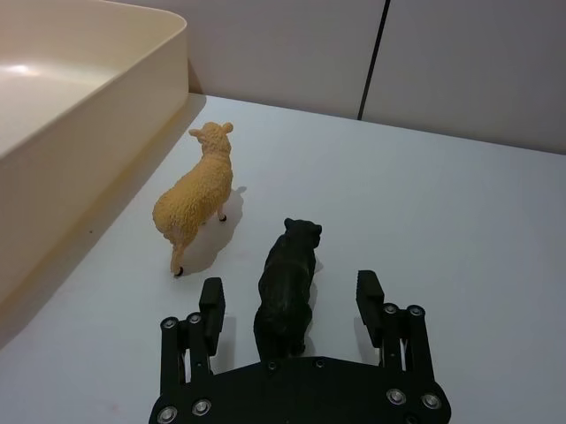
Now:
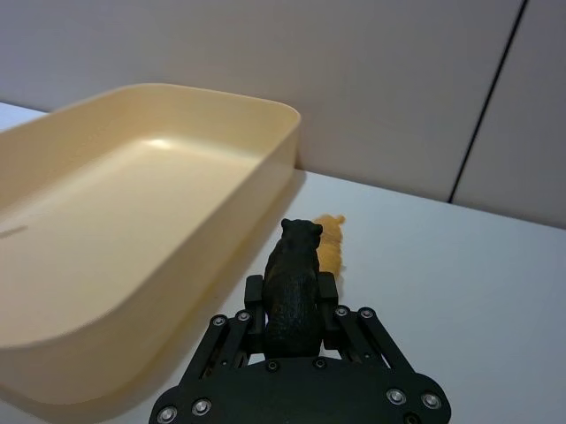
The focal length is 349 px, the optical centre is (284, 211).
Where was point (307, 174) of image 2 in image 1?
[207, 98]
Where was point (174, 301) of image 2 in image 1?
[17, 236]
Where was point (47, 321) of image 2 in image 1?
out of view
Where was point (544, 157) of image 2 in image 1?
[445, 63]
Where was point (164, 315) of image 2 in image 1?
[3, 254]
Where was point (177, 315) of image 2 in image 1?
[29, 255]
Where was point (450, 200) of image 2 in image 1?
[360, 117]
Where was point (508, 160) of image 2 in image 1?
[411, 68]
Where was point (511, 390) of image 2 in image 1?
[412, 289]
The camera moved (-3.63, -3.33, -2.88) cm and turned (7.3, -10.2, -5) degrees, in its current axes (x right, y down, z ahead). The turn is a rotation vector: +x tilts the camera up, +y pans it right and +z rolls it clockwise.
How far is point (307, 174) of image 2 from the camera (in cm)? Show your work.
Match in image 1: (207, 98)
Lens distortion: small
Without the rotation = (207, 98) rotated by (-7.3, 10.2, 5) degrees = (279, 144)
Disparity in y = 144 - 174 = -30 px
Pixels from centre = 144 - 211 = -67 px
Depth = (focal length * move down - pixels from centre * move ahead) / disparity = (349 * (-3.33) - (-67) * (-2.88)) / (-30) = (-1162.17 - 192.96) / (-30) = -1355.13 / (-30) = 45.2 cm
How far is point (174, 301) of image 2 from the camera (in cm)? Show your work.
Match in image 1: (17, 236)
Lens distortion: small
Without the rotation = (17, 236) rotated by (-7.3, 10.2, 5) degrees = (99, 257)
Disparity in x = 99 - 174 = -75 px
Pixels from centre = 99 - 284 = -185 px
Depth = (focal length * move right - pixels from centre * move ahead) / disparity = (349 * (-3.63) - (-185) * (-2.88)) / (-75) = (-1266.87 - 532.8) / (-75) = -1799.67 / (-75) = 24.0 cm
